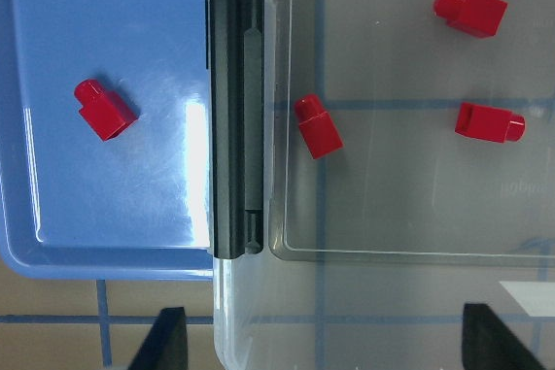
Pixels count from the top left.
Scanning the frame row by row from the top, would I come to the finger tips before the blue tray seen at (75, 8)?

no

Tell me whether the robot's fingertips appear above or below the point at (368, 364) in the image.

above

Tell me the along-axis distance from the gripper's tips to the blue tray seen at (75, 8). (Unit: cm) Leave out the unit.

29.7

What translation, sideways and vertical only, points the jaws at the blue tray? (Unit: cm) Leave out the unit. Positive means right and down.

-22.0, -16.6

